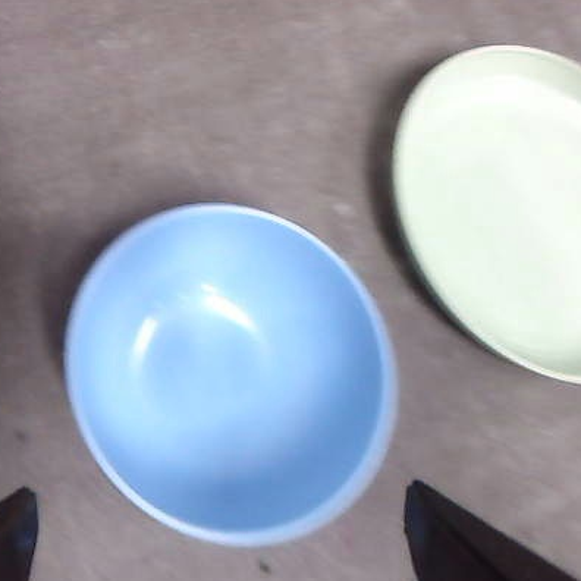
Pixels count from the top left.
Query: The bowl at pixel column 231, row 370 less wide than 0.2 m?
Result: yes
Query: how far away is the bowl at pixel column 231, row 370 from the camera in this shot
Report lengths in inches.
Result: Somewhere near 12.3 in.
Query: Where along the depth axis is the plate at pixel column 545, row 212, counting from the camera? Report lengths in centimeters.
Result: Approximately 39.9 cm.
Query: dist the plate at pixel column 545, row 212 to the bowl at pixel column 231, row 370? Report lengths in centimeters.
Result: Approximately 22.6 cm.
